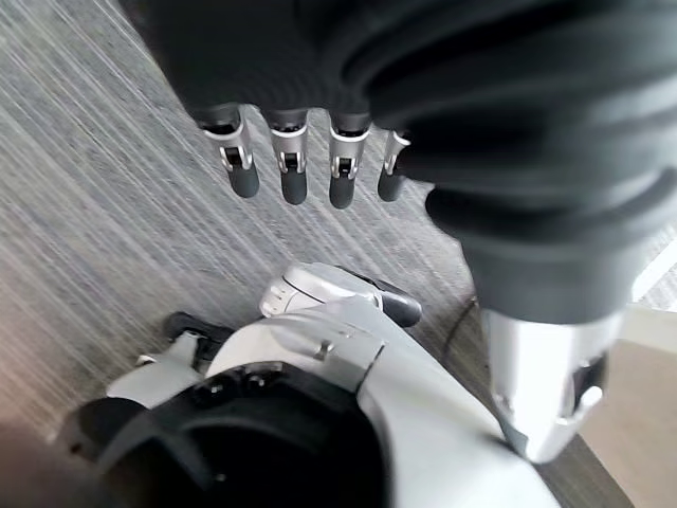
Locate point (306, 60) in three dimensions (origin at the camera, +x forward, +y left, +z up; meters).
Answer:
(0.063, 0.008, 0.041)

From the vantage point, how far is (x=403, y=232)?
65.4cm

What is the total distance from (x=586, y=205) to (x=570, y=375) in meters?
0.054

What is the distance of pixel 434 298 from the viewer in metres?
0.669

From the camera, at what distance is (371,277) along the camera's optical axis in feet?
2.147

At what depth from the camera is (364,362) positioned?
0.145m

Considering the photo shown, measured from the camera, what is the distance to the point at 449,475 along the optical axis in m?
0.101

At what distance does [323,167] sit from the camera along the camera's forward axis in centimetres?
63.2

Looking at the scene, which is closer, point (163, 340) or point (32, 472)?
point (32, 472)

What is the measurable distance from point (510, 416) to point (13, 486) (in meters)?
0.136

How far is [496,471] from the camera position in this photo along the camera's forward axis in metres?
0.107

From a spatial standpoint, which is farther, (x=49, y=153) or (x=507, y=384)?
(x=49, y=153)

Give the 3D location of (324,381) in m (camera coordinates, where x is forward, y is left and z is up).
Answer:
(0.136, 0.009, -0.045)

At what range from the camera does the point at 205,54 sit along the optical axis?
6.7cm

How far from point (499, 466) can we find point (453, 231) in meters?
0.088

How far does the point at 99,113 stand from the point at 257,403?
710mm

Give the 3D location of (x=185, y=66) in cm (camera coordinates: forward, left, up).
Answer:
(7.1, 3.5, 4.5)

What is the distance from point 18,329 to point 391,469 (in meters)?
0.818

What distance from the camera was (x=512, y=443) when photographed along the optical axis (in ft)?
0.390

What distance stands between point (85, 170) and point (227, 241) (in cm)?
28.2

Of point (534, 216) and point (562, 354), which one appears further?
point (562, 354)

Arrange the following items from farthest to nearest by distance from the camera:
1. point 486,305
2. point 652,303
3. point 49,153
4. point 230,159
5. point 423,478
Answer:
1. point 652,303
2. point 49,153
3. point 230,159
4. point 423,478
5. point 486,305

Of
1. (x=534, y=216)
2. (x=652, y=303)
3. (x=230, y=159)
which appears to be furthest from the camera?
(x=652, y=303)
